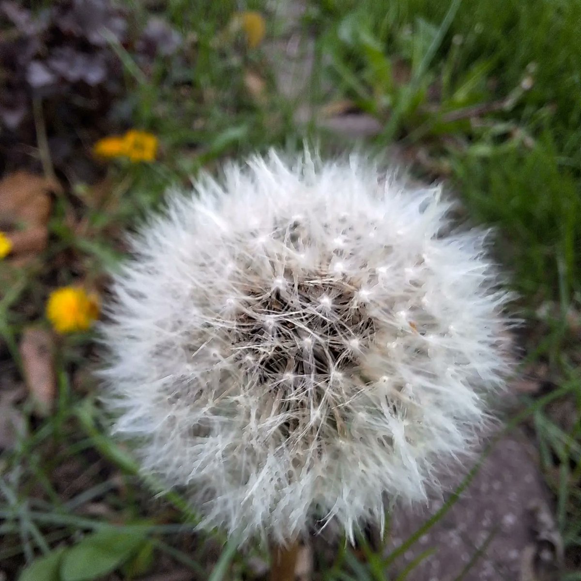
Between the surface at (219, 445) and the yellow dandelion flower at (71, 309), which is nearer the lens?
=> The surface at (219, 445).
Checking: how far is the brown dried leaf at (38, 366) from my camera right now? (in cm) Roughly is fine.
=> About 43 cm.
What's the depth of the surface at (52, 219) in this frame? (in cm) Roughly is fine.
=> About 47 cm.
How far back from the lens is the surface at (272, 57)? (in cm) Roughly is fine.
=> About 56 cm.
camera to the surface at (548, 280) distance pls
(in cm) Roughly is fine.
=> About 43 cm.
